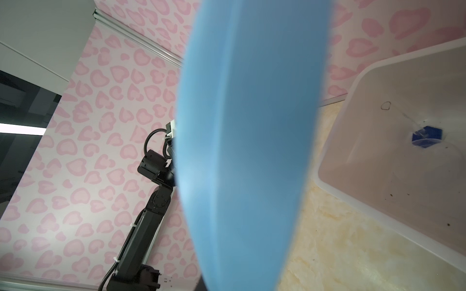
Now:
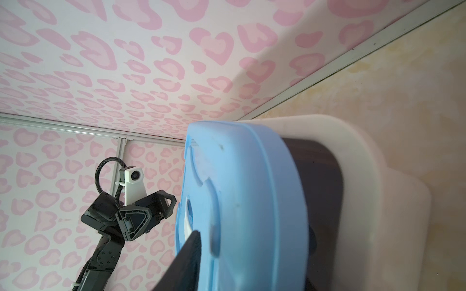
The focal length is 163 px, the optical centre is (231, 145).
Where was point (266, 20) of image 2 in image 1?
out of view
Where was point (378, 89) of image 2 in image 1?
out of view
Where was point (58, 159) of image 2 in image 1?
[159, 85]
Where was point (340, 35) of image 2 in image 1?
out of view
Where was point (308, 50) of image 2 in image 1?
out of view
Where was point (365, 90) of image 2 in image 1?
out of view
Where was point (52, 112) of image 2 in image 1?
[173, 37]
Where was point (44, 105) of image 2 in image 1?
[174, 26]
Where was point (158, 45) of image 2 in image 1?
out of view
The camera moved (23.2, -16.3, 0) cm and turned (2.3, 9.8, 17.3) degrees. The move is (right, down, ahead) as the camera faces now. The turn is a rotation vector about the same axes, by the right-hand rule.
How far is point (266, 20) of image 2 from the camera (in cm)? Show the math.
Same point in image 1: out of view, so can't triangulate
Depth ≈ 22.6 cm
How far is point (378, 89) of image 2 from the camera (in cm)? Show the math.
Same point in image 1: out of view, so can't triangulate
Depth ≈ 20.6 cm
